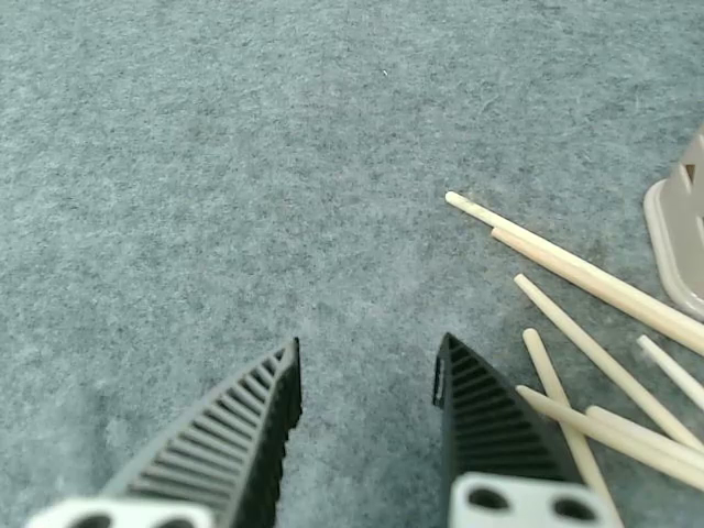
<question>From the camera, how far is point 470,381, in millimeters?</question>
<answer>approx. 110 mm</answer>
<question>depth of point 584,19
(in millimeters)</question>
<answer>approx. 260 mm</answer>
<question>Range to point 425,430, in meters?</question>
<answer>approx. 0.17 m</answer>
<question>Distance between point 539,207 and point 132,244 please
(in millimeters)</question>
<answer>approx. 171 mm</answer>
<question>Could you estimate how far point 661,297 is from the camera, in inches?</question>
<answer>approx. 7 in</answer>
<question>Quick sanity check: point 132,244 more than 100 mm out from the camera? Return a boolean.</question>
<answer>true</answer>
